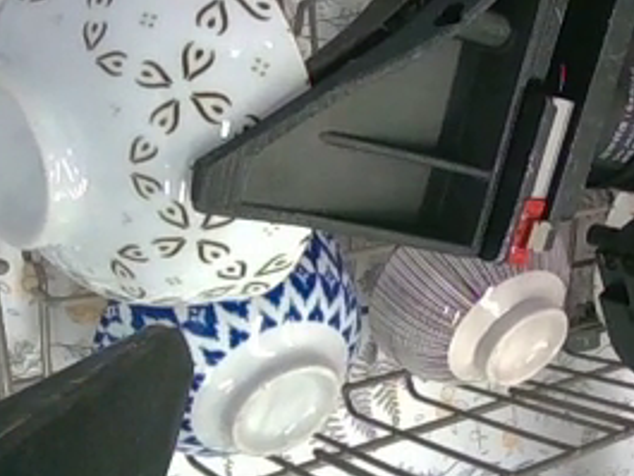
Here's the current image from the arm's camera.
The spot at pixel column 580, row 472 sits 624 millimeters from the camera.
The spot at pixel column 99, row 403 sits 125 millimeters from the camera.
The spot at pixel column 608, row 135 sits 270 millimeters from the camera.
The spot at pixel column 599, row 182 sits 291 millimeters from the camera.
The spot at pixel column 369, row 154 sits 251 millimeters from the camera.
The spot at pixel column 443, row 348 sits 431 millimeters from the camera.
